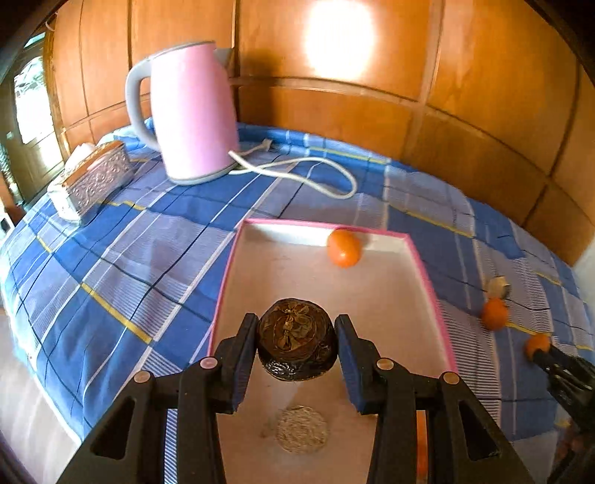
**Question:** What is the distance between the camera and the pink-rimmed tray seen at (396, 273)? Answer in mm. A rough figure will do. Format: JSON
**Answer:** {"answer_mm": 240}

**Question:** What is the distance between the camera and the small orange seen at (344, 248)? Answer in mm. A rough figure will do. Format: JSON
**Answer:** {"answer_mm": 224}

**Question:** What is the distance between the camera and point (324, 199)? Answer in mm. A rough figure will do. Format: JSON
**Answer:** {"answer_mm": 328}

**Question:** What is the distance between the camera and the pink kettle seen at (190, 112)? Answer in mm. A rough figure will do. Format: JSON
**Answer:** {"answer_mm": 264}

